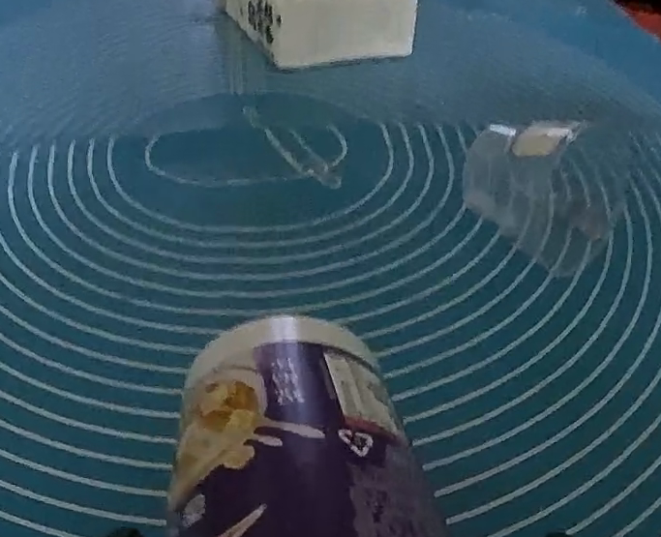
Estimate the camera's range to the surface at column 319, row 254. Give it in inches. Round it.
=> 11 inches from the camera.
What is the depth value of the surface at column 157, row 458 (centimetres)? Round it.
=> Approximately 20 centimetres.
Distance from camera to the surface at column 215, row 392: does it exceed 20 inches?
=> no
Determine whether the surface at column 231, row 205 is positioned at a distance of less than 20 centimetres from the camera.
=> no
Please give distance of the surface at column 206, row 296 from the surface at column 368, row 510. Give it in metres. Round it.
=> approx 0.15 metres
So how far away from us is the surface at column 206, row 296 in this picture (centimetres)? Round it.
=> Somewhere near 26 centimetres.
